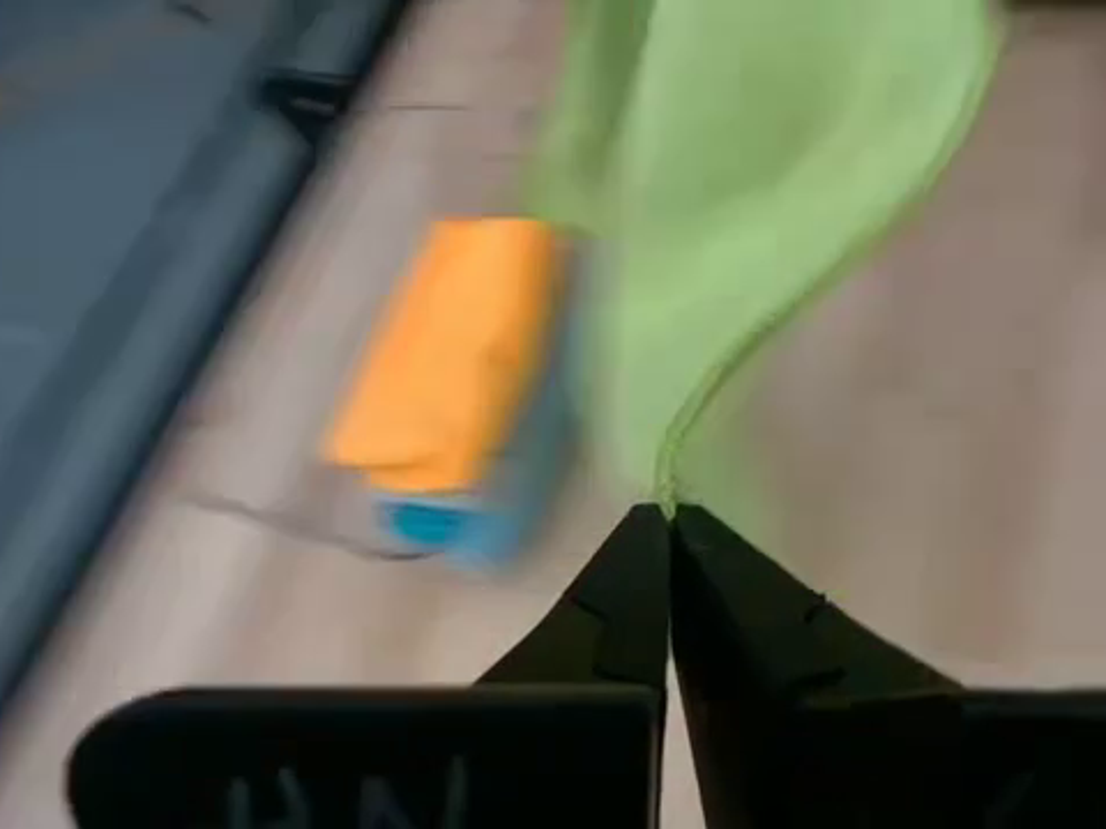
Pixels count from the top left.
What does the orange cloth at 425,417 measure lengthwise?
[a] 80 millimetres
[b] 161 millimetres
b
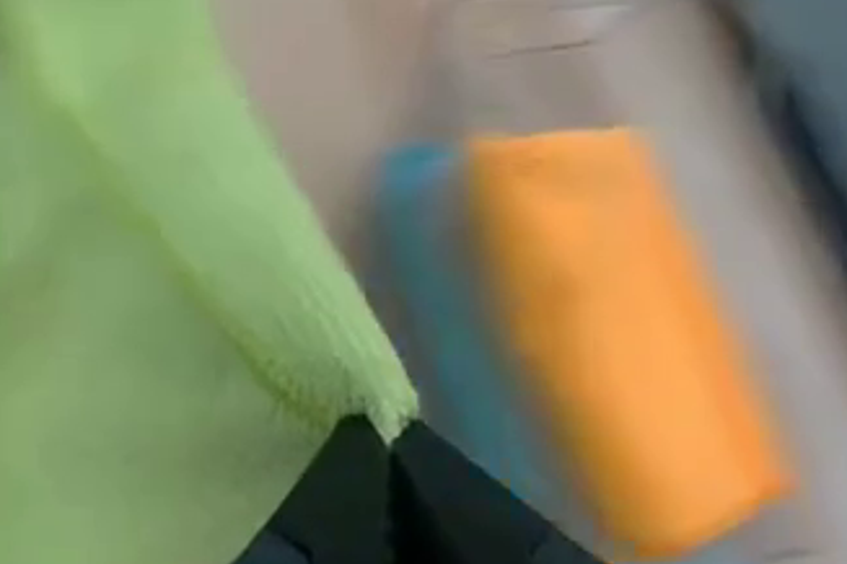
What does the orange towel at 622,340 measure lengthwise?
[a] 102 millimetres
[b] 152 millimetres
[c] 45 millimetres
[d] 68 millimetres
b
